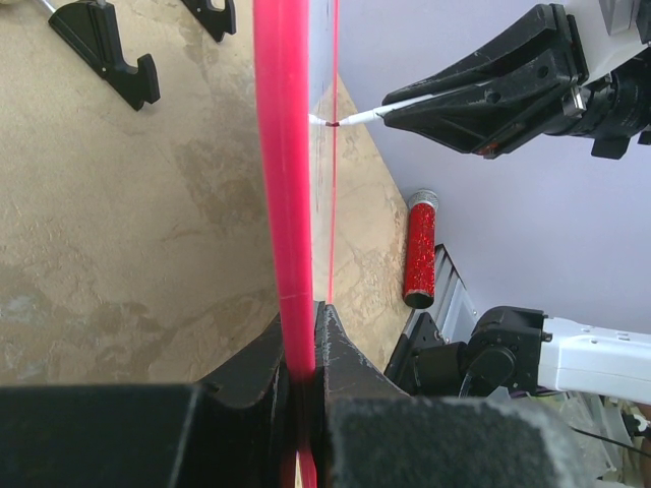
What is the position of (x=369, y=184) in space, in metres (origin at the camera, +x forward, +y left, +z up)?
(0.572, -0.054, 0.090)

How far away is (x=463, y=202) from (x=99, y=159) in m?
0.55

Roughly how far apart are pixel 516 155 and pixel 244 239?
0.46m

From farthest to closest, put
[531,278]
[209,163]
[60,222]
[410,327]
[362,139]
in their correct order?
[531,278] > [362,139] > [410,327] > [209,163] > [60,222]

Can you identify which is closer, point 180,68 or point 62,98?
point 62,98

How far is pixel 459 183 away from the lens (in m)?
0.65

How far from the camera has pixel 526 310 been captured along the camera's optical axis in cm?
42.3

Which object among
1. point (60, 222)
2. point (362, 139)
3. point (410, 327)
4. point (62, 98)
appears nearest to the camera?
point (60, 222)

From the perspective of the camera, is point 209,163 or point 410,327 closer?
point 209,163

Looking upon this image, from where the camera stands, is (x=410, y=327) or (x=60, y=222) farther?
(x=410, y=327)

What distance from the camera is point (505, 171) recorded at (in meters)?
0.61

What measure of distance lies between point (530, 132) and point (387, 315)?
26.8cm

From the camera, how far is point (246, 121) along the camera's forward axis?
1.276 ft

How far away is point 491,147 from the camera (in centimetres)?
31.9

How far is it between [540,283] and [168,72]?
636 mm

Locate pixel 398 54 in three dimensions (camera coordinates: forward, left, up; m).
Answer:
(0.602, -0.101, 0.295)

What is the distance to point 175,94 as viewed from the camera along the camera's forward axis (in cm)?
32.5

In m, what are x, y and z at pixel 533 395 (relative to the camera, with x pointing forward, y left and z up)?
(0.392, -0.201, -0.148)

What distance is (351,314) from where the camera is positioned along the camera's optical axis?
42.4cm

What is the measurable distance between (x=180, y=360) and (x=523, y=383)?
315mm

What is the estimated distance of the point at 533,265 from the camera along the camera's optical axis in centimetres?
66.3

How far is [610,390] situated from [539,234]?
33.1 cm

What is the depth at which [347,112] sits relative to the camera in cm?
59.6
